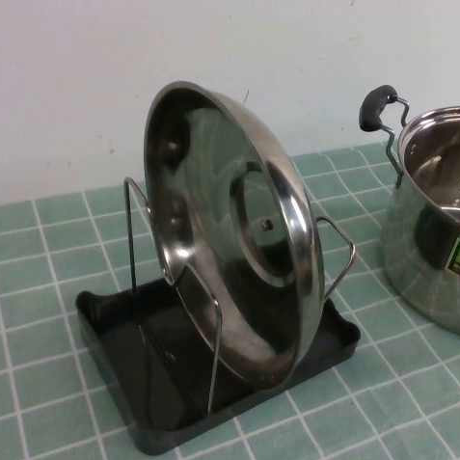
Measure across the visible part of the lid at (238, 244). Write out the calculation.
Physical size ≈ 20.6 cm
Opposite edges: (193, 83), (277, 383)
Apparent size = √((277 − 193)² + (383 − 83)²) = 312 px
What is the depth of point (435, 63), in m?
0.72
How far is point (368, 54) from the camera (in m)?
0.67
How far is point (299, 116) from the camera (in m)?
0.69
